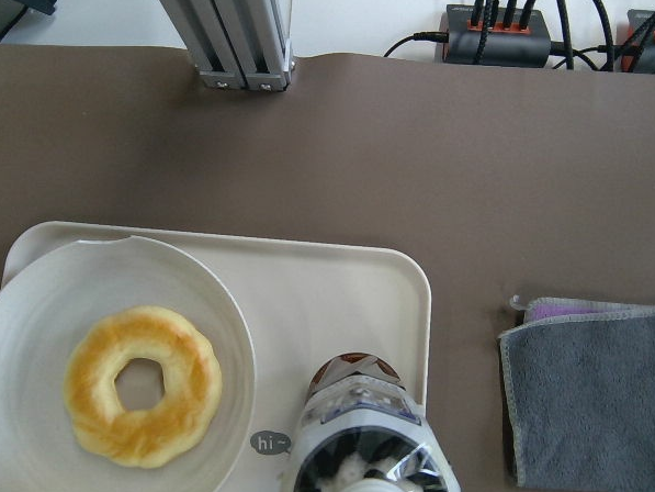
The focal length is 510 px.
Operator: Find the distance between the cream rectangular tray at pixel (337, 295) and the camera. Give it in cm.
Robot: Depth: 36.8 cm.
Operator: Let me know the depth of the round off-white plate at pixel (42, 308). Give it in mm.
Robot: Maybe 363 mm.
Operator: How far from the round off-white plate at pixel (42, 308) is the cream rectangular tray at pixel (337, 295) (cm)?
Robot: About 21.1 cm, straight-line.
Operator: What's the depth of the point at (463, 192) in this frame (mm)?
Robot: 376 mm from the camera.
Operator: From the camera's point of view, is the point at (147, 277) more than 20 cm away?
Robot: Yes
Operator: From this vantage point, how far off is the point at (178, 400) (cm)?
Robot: 33.2 cm or so.
